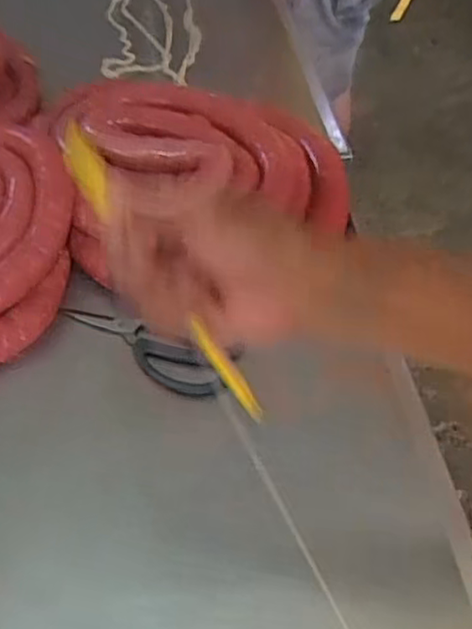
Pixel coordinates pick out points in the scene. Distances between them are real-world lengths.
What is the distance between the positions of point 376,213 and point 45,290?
1.468m

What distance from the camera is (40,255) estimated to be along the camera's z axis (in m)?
0.635

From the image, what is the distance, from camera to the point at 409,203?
2.012 meters

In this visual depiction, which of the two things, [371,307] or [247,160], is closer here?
[371,307]

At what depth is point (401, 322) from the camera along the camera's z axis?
0.364 metres

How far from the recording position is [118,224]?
13.89 inches

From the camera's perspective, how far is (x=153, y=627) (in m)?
0.498

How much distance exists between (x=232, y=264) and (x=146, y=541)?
0.297 metres

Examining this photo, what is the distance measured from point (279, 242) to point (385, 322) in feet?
0.237

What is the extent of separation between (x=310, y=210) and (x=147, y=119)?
0.219 meters

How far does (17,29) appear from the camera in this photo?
139.7 centimetres

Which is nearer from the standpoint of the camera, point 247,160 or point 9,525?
point 9,525

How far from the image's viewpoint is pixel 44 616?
0.495 meters

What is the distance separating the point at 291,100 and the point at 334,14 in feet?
0.582

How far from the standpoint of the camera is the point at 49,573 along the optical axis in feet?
1.698

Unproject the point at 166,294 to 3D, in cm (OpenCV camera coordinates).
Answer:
(-3.7, -1.1, 35.5)

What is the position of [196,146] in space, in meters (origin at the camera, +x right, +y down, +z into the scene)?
(-0.043, -0.181, 0.724)

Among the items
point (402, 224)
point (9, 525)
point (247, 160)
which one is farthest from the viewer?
point (402, 224)

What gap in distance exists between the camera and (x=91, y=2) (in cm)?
151.6

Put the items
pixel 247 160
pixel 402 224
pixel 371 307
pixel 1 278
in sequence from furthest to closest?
pixel 402 224 → pixel 247 160 → pixel 1 278 → pixel 371 307

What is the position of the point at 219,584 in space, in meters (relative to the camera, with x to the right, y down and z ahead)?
(-0.014, 0.211, 0.522)

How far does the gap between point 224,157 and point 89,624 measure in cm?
45.9
